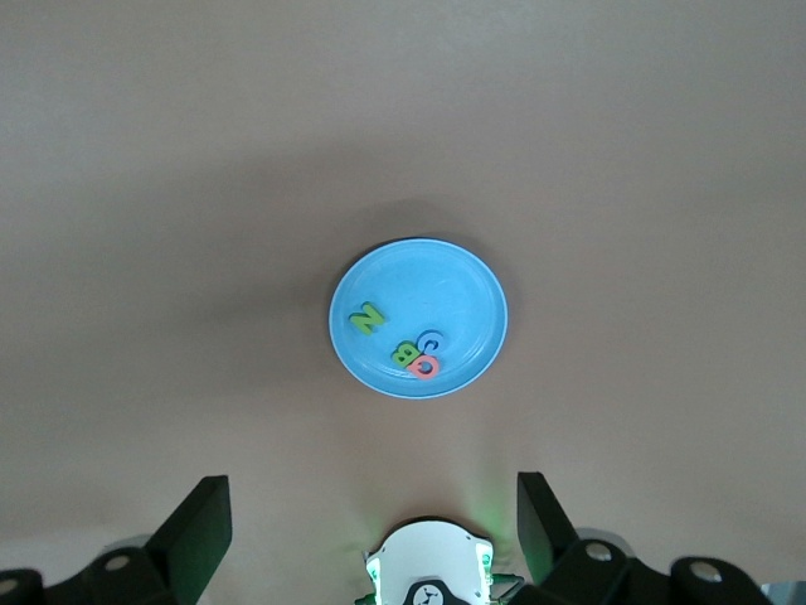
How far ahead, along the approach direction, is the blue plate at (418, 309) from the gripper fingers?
0.400 meters.

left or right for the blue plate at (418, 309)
Right.

